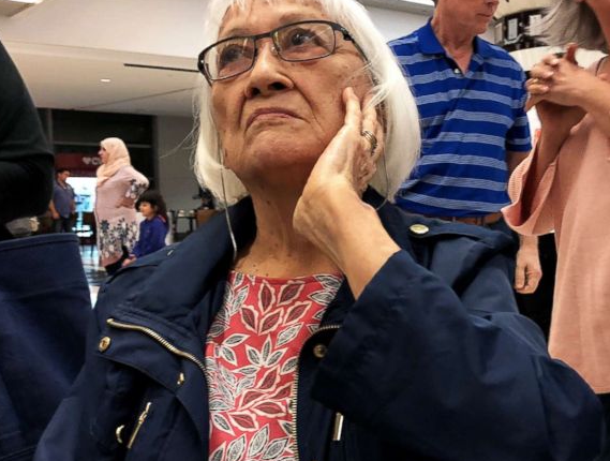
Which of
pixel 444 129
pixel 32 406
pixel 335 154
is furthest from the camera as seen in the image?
pixel 444 129

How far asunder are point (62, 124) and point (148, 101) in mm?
3115

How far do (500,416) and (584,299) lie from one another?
617 millimetres

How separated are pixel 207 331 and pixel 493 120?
1.34 m

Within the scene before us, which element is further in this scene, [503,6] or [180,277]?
[503,6]

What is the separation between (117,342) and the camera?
98 cm

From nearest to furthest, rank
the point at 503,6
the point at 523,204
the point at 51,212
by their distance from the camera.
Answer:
1. the point at 523,204
2. the point at 503,6
3. the point at 51,212

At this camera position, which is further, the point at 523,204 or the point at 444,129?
the point at 444,129

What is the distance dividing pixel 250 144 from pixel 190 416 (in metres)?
0.38

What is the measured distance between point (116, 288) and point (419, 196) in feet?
3.71

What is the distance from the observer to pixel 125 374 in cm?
97

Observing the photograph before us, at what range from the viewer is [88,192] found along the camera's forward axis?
1957 cm

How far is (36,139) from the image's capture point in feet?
4.60

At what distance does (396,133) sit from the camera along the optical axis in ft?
3.76

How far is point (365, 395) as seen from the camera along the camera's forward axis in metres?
0.75

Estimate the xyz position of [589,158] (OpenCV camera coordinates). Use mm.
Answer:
(508, -131, 1276)

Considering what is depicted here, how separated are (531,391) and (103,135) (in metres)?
20.6

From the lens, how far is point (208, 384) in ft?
3.22

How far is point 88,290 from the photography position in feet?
4.13

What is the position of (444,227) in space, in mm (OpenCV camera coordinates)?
(195, -4, 1012)

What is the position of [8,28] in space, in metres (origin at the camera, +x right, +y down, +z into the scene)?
(-4.29, -2.93, 11.50)

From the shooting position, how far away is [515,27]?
269 cm

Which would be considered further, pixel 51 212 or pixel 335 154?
pixel 51 212
